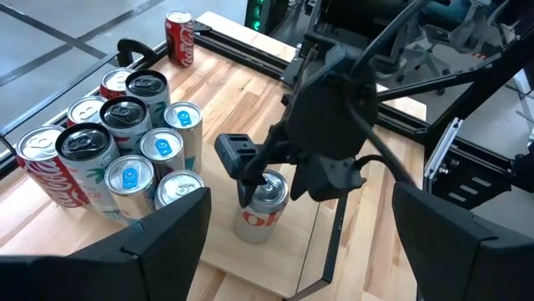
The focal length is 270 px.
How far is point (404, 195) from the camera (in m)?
0.093
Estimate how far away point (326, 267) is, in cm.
29.4
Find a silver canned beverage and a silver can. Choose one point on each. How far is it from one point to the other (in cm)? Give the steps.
Silver canned beverage: pixel (130, 181), depth ≈ 30.7 cm
Silver can: pixel (180, 182), depth ≈ 33.2 cm
Difference in the image plane ≈ 5.0 cm
Depth difference = 33.2 - 30.7 = 2.5 cm
Distance = √(difference in the image plane² + depth difference²) = √(5.0² + 2.5²) = 5.6 cm
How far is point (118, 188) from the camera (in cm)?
29.9
